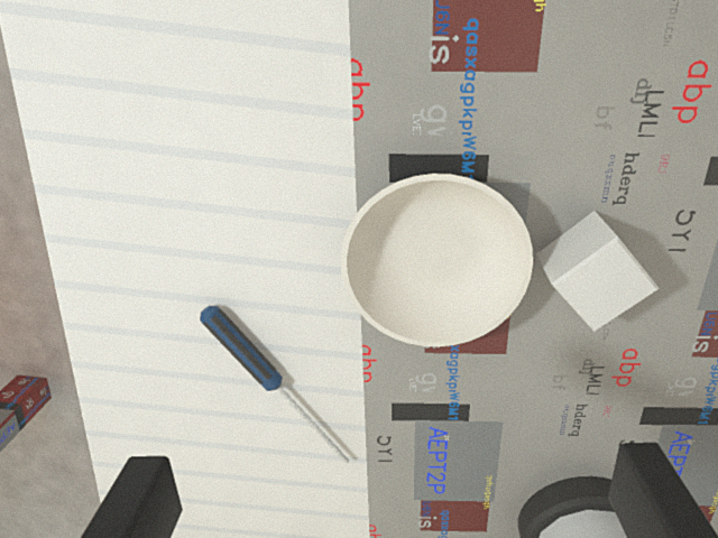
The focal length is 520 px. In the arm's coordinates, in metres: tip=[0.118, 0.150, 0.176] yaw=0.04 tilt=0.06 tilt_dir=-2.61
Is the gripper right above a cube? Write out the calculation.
Cube: at (595, 271)
Where the gripper would land: (407, 222)
Gap right in the image ≈ 0.090 m
Gap up in the image ≈ -0.013 m
Image right, in the arm's axes = (cos(yaw), sin(yaw)) = (cos(0.04), sin(0.04)) = (0.999, 0.040)
Image up, in the arm's axes = (-sin(yaw), cos(yaw)) = (-0.040, 0.999)
Move = gap right × image right + gap up × image up = 0.090 × (0.999, 0.040) + (-0.013) × (-0.040, 0.999) = (0.090, -0.009) m
Target = tip + move = (0.118, 0.150) + (0.090, -0.009) = (0.208, 0.141) m
Length of the move = √(0.090² + (-0.009)²) = 0.090 m
Lined up (within 0.02 m)? 0.090 ≥ 0.02, so no
